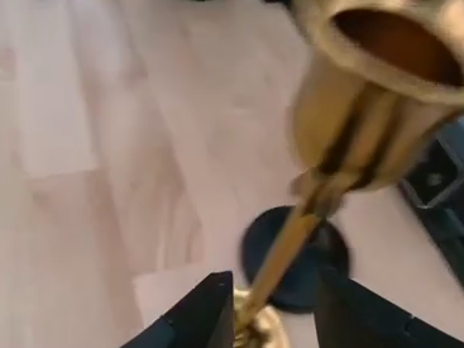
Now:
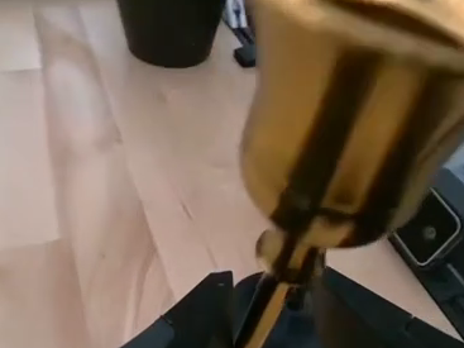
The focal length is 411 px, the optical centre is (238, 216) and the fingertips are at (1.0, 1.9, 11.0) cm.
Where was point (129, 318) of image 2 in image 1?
[162, 245]
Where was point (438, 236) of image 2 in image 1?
[441, 182]
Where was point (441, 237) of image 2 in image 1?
[444, 183]
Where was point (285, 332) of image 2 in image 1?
[300, 260]
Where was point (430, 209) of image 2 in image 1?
[436, 158]
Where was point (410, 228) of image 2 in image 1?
[417, 174]
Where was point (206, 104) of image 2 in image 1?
[229, 40]
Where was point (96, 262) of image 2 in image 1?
[129, 192]
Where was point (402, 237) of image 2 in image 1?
[410, 181]
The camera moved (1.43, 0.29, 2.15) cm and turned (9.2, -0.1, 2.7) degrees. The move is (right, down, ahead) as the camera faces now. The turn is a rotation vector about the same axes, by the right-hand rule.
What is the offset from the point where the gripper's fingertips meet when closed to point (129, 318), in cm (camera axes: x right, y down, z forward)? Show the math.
Match in image 1: (162, 245)
Lens distortion: small
Corrected for the turn = (162, 245) rotated by (-9.2, 0.1, -2.7) degrees = (164, 316)
Shift in x = 164 - 129 = 35 px
Pixels from centre = 164 - 238 = -74 px
Depth = (focal length · move right - pixels from centre · move ahead) / shift = (411 · 1.43 - (-74) · 2.15) / 35 = (587.73 - (-159.1)) / 35 = 746.83 / 35 = 21.3 cm
Right of the camera = (x - centre x) · depth / focal length = (129 - 238) · 21.3 / 411 = -5.6 cm
Down from the camera = (y - centre y) · depth / focal length = (318 - 216) · 21.3 / 411 = 5.3 cm
Offset = (right, down, depth) - fingertips = (-5.6, 5.3, 21.3) - (1.0, 1.9, 11.0) = (-6.6, 3.4, 10.3) cm
Between the fingers? no
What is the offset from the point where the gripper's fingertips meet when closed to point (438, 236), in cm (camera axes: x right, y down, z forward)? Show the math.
Match in image 1: (441, 182)
Lens distortion: small
Corrected for the turn = (441, 182) rotated by (-9.2, 0.1, -2.7) degrees = (441, 239)
Shift in x = 441 - 438 = 3 px, too small to triangulate
Depth by eye ≈ 23.7 cm
Right of the camera = (x - centre x) · depth / focal length = (438 - 238) · 23.7 / 411 = 11.5 cm
Down from the camera = (y - centre y) · depth / focal length = (236 - 216) · 23.7 / 411 = 1.2 cm
Offset = (right, down, depth) - fingertips = (11.5, 1.2, 23.7) - (1.0, 1.9, 11.0) = (10.5, -0.7, 12.7) cm
Between the fingers? no
